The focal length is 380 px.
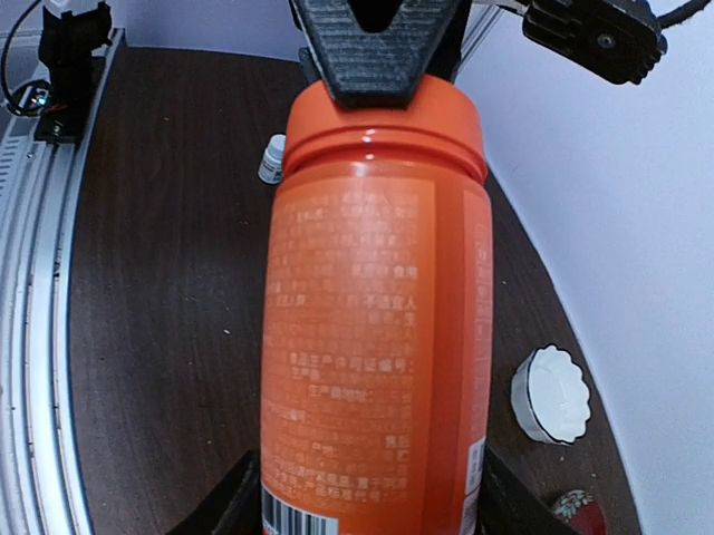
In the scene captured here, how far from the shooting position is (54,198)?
1.032 ft

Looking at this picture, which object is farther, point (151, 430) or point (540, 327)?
point (540, 327)

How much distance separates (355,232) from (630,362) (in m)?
0.653

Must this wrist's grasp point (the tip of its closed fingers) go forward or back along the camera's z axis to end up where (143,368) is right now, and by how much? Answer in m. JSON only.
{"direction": "forward", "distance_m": 0.196}

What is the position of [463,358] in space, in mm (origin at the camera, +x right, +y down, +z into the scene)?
(19, 18, 70)

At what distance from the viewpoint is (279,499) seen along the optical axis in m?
0.065

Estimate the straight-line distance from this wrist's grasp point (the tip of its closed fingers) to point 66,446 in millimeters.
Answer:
293

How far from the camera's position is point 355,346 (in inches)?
2.58

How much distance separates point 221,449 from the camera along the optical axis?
28.3cm

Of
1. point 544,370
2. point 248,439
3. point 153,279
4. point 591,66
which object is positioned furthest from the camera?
point 544,370

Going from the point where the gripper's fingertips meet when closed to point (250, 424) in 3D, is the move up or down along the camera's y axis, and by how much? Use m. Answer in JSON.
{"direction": "down", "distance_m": 0.087}

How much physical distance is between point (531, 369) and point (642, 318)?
243mm

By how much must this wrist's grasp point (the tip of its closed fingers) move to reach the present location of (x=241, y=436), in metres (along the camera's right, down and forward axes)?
(-0.107, 0.095, 0.205)

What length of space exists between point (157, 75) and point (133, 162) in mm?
196

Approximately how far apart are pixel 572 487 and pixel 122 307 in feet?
1.966

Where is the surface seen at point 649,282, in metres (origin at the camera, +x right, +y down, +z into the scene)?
(0.461, 0.028, 0.485)

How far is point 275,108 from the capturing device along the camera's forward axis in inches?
21.21

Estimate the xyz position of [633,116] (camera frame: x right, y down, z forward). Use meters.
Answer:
(0.451, -0.248, 0.485)

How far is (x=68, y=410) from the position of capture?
236mm

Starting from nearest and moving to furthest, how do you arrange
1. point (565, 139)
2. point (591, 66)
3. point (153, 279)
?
point (591, 66), point (153, 279), point (565, 139)

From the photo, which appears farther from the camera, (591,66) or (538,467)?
(538,467)

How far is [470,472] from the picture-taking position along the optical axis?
0.222 ft

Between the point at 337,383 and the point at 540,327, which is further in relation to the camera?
the point at 540,327

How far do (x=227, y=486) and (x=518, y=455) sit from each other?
0.445 meters

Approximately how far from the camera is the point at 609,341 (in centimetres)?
54.7

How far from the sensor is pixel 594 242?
0.572 metres

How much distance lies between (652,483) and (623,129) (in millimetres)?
613
